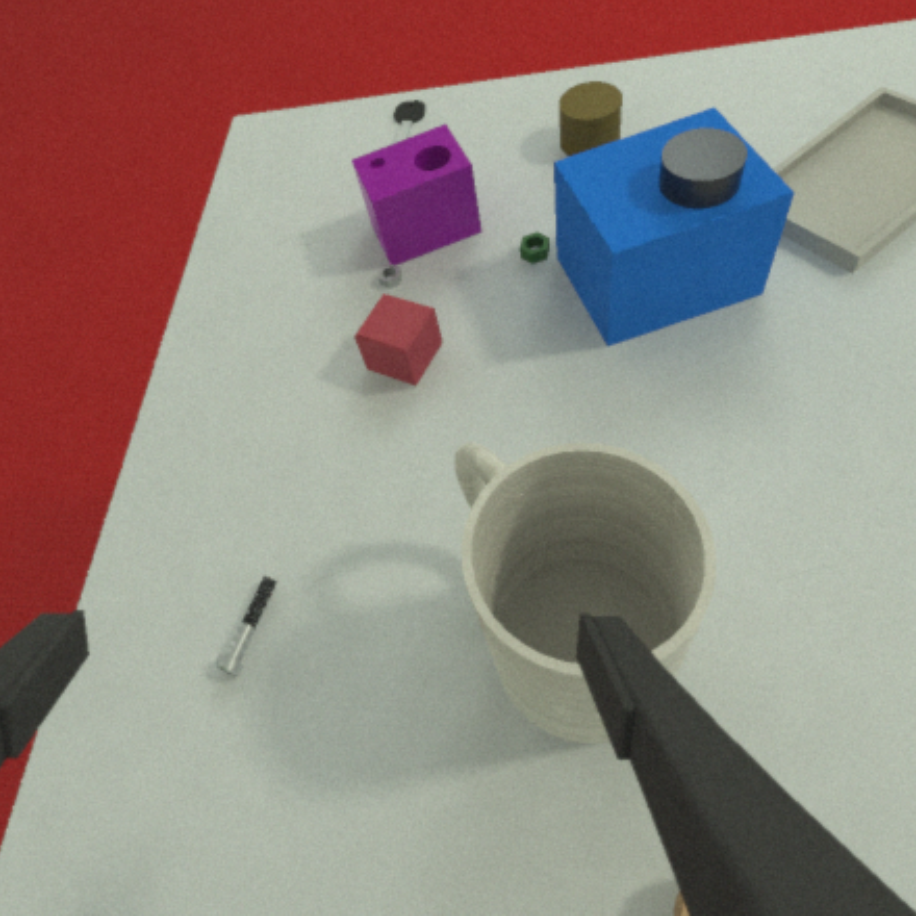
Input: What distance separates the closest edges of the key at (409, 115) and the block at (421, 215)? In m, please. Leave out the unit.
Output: 0.062
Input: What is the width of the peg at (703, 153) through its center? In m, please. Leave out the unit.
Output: 0.036
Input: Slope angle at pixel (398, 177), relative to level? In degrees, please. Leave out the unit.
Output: 1
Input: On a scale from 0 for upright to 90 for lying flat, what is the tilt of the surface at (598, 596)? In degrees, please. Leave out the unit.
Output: 90
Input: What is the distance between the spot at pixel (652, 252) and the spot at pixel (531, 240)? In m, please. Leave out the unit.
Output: 0.107
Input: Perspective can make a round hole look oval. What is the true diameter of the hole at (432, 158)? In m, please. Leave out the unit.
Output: 0.022
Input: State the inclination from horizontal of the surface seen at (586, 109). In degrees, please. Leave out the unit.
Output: 2
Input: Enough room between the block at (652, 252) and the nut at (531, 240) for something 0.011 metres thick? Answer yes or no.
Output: no
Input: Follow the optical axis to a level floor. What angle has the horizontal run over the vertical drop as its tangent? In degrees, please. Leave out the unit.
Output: 30
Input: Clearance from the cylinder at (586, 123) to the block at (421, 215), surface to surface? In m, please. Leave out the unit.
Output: 0.075
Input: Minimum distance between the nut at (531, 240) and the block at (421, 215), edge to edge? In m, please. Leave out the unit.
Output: 0.030
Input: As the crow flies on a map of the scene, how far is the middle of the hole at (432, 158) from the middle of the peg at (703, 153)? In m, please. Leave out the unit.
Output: 0.149
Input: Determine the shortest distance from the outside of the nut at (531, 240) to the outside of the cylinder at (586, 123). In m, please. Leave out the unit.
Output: 0.077
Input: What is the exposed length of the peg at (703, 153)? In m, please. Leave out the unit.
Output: 0.016
